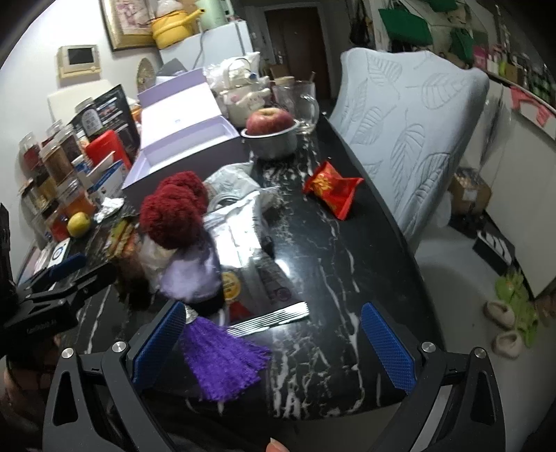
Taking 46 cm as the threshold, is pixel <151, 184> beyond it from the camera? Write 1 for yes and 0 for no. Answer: 0
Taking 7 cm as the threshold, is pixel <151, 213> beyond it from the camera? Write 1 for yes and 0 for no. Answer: 1
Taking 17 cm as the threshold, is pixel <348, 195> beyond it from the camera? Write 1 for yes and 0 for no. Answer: 1
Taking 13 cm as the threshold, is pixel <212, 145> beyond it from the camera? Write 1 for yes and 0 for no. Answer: 1
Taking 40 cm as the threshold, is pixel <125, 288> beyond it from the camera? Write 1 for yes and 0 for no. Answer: 0
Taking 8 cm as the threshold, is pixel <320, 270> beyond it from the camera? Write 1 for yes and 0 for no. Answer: 1
